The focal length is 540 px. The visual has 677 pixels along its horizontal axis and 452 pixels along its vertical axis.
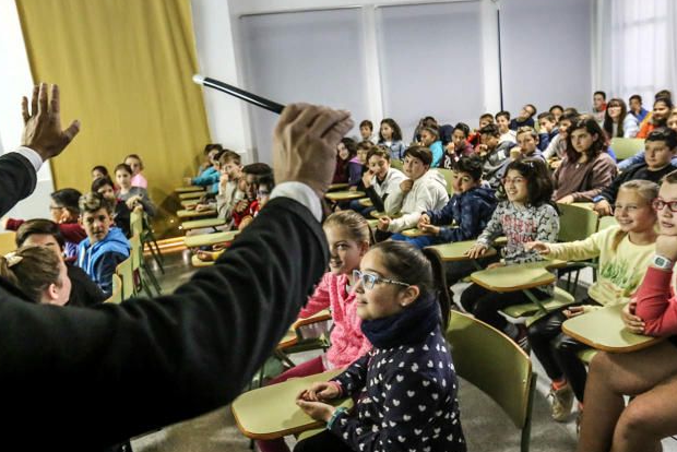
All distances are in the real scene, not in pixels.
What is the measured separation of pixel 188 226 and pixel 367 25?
4.17m

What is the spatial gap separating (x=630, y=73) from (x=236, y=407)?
8093mm

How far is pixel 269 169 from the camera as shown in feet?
13.5

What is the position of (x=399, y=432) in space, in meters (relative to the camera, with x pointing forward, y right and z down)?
(1.37, 0.15, 0.51)

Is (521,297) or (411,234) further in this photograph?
(411,234)

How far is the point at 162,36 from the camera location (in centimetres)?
618

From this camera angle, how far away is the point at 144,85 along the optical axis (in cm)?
625

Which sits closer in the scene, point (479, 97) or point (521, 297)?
point (521, 297)

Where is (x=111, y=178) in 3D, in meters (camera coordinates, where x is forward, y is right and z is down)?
(6.23, -2.72, -0.57)

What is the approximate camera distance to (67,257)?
131 inches

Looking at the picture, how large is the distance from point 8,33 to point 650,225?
6.42 meters

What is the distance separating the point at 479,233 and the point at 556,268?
20.9 inches

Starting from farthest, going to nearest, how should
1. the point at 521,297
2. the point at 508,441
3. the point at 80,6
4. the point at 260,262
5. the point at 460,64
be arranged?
the point at 460,64 → the point at 80,6 → the point at 521,297 → the point at 508,441 → the point at 260,262

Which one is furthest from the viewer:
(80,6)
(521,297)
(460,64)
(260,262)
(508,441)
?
(460,64)

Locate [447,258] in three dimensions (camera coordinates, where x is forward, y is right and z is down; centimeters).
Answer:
(295, 57, 17)

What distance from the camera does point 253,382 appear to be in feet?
9.00

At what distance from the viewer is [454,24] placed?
766 centimetres

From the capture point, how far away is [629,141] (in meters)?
5.66

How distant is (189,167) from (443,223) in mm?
3862

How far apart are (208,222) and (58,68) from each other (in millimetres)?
2989

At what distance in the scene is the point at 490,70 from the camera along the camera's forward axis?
790 centimetres

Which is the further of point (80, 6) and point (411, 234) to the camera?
point (80, 6)

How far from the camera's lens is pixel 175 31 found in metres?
6.22
